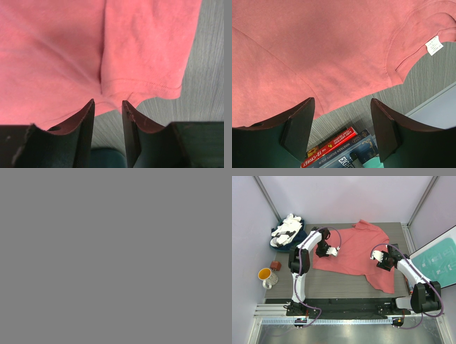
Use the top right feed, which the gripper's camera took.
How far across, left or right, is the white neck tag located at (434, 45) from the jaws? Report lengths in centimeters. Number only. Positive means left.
-16.8

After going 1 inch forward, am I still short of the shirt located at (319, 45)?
Yes.

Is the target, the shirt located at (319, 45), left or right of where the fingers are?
left

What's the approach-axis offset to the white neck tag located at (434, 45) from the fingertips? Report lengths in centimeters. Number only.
13.3

